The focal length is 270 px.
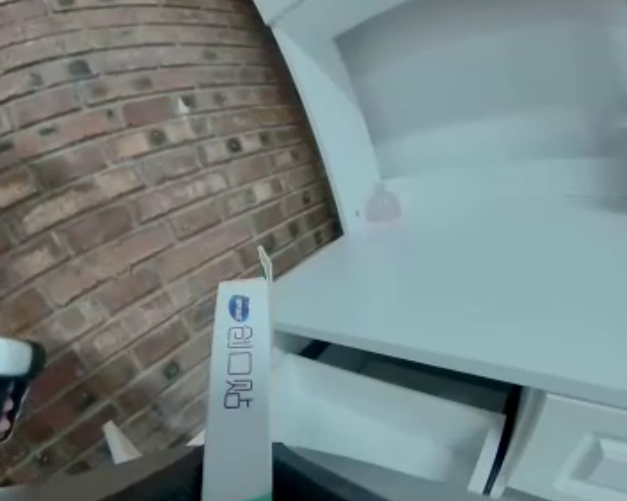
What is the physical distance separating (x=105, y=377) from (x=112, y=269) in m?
0.19

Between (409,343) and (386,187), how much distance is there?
0.53 m

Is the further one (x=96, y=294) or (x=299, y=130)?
(x=299, y=130)

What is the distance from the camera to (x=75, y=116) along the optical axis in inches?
13.14

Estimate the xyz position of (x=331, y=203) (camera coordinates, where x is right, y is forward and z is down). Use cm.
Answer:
(5.7, 87.7, -14.8)

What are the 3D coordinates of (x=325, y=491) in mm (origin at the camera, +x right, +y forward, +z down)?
(7, 57, 65)

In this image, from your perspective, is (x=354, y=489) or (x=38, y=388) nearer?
(x=354, y=489)

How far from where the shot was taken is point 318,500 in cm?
5.8

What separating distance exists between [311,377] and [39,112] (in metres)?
0.65

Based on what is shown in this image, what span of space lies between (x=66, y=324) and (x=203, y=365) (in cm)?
28.1

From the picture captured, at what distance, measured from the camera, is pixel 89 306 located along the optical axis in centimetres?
32.7

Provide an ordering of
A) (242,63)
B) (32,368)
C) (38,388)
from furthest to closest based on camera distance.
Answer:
(242,63), (38,388), (32,368)

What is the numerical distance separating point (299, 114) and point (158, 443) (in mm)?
917

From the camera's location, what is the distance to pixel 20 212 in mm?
258

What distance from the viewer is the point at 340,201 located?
0.65 metres

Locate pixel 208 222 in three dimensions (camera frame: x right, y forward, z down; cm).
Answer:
(-20.9, 52.6, -6.2)

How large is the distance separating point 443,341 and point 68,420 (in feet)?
1.80

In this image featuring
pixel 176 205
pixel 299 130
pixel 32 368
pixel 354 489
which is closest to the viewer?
pixel 354 489

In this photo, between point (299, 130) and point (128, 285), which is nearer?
point (128, 285)

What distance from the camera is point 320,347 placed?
1.828 feet

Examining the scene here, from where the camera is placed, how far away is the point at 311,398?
440 millimetres

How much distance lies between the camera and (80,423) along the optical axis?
0.28 metres

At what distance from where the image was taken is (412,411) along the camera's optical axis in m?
0.33
